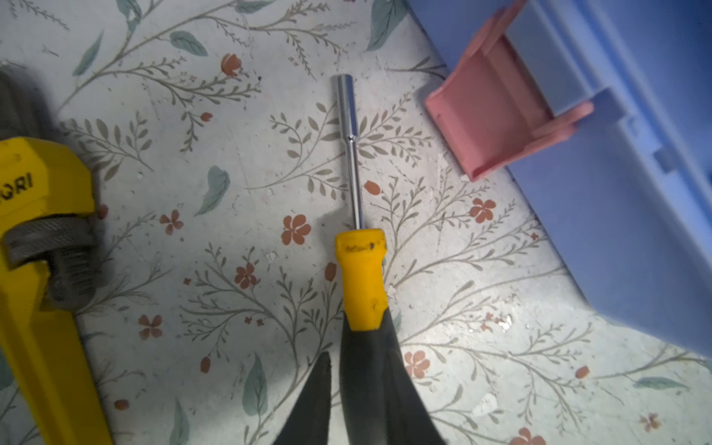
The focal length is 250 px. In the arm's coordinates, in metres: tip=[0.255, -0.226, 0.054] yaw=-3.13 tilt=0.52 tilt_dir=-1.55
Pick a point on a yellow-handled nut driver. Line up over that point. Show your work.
Yellow-handled nut driver: pixel (359, 277)
Where the gripper would land: (354, 347)
Gap right in the picture ~ 0.002 m
Gap up in the picture ~ 0.029 m
Picture right, in the arm's axes = (cos(yaw), sin(yaw)) = (cos(-3.13), sin(-3.13)) = (-1.000, -0.012)
Picture up, in the arm's axes = (-sin(yaw), cos(yaw)) = (0.012, -1.000)
Move = gap right * picture right + gap up * picture up = 0.002 * (-1.000, -0.012) + 0.029 * (0.012, -1.000) = (-0.002, -0.029) m
Goal = tip + move = (0.255, -0.226) + (-0.002, -0.029) = (0.253, -0.255) m
Length of the move = sqrt((-0.002)**2 + (-0.029)**2) = 0.029 m
Lined up to begin with (within 0.02 m)? 0.029 >= 0.02, so no
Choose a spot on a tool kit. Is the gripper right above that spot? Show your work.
Tool kit: pixel (616, 231)
Where the gripper would land: (354, 347)
Gap right in the picture ~ 0.100 m
Gap up in the picture ~ 0.048 m
Picture right, in the arm's axes = (cos(yaw), sin(yaw)) = (cos(-3.13), sin(-3.13)) = (-1.000, -0.012)
Picture up, in the arm's axes = (-sin(yaw), cos(yaw)) = (0.012, -1.000)
Move = gap right * picture right + gap up * picture up = 0.100 * (-1.000, -0.012) + 0.048 * (0.012, -1.000) = (-0.099, -0.049) m
Goal = tip + move = (0.255, -0.226) + (-0.099, -0.049) = (0.156, -0.275) m
Length of the move = sqrt((-0.099)**2 + (-0.049)**2) = 0.110 m
Lined up (within 0.02 m)? 0.110 >= 0.02, so no
